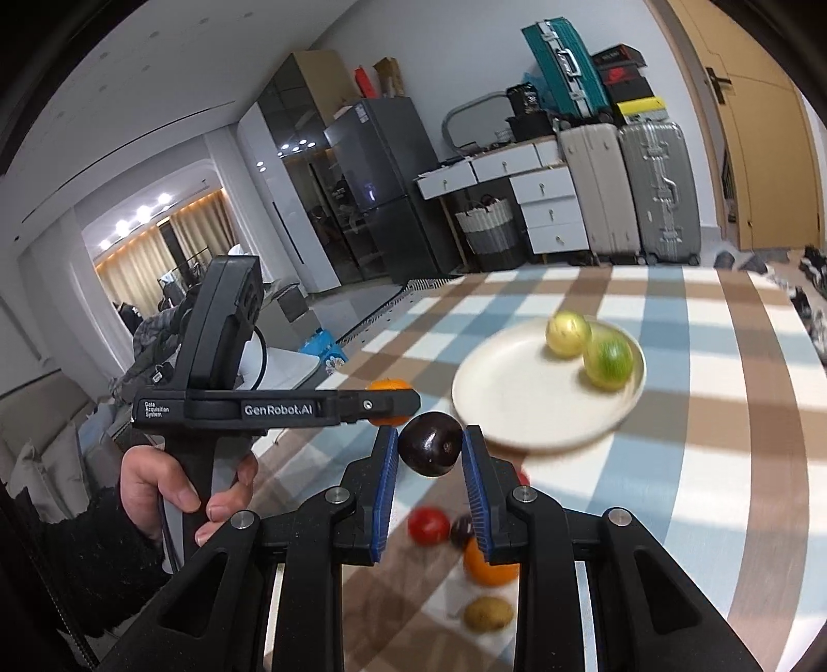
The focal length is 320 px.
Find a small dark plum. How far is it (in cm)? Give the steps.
Pixel: (432, 437)
Opposite edges: (416, 471), (445, 413)
Span in the image = sqrt((445 - 416)**2 + (471 - 413)**2) = 65 px
Actual span ~ 2.6 cm
Distance from the camera = focal length * actual span / span in the image = 320 * 2.6 / 65 = 12.8 cm
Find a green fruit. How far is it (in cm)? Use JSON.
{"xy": [607, 357], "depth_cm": 25.1}
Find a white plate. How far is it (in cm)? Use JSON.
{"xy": [530, 400], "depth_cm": 30.4}
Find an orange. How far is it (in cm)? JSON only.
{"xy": [486, 575], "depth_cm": 15.8}
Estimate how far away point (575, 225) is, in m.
1.497
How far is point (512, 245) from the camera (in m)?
1.865
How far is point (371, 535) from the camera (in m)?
0.066
